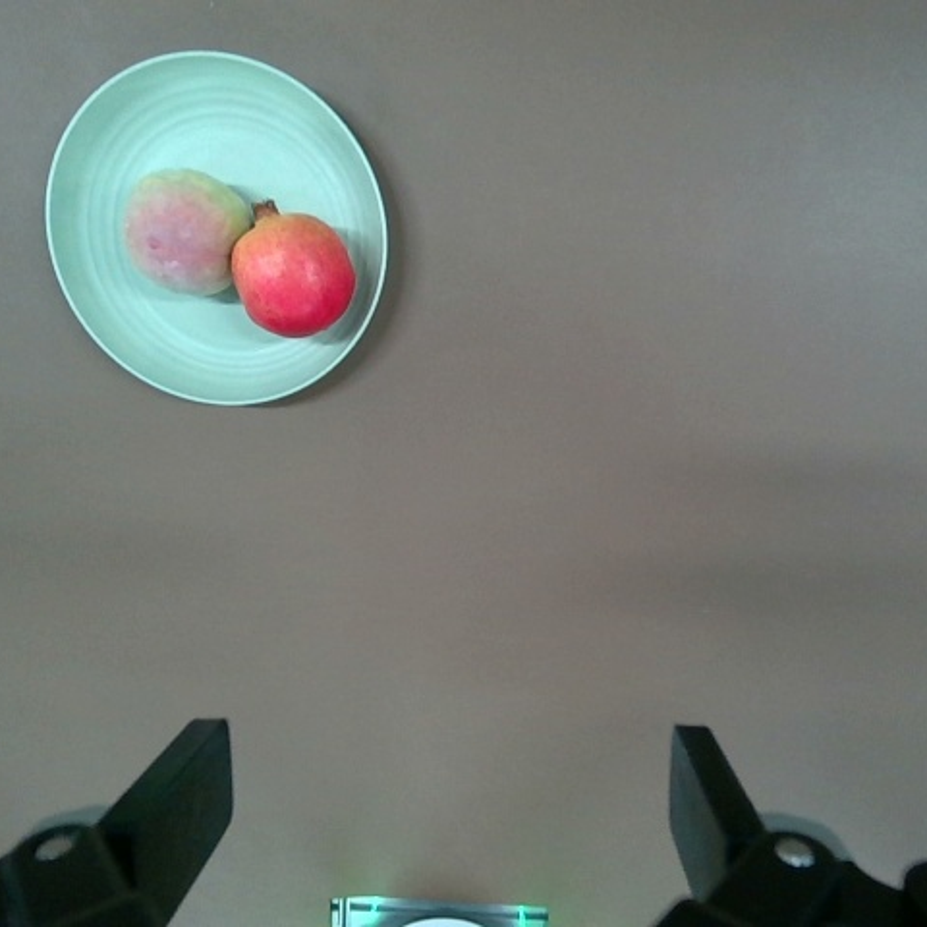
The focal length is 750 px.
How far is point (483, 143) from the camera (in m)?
0.508
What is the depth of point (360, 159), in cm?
49.0
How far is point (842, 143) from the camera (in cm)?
50.9
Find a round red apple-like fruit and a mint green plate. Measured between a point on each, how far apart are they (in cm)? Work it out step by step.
Round red apple-like fruit: pixel (294, 271), depth ≈ 45.8 cm
Mint green plate: pixel (221, 114), depth ≈ 49.7 cm
Offset in the image plane ≈ 13.1 cm
Depth offset = 49.7 - 45.8 = 3.9 cm
Total distance = sqrt(offset in the image plane^2 + depth offset^2) = sqrt(13.1^2 + 3.9^2) = 13.7 cm
